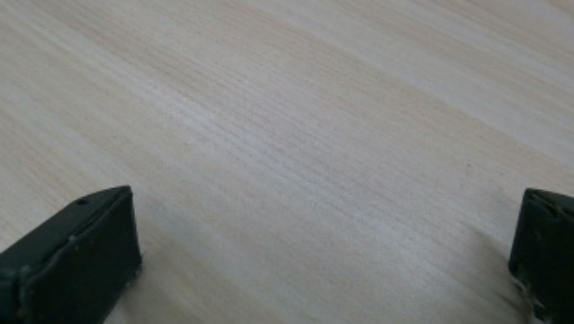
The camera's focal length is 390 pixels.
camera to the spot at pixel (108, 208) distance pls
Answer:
0.075m
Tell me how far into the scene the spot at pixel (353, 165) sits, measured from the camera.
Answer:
0.112m
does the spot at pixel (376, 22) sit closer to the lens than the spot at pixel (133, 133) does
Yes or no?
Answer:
no
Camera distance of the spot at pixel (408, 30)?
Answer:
0.138m
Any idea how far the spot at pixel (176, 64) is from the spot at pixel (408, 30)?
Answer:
0.082m
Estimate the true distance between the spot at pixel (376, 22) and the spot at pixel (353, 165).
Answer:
0.060m
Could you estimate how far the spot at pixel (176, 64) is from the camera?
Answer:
0.131m
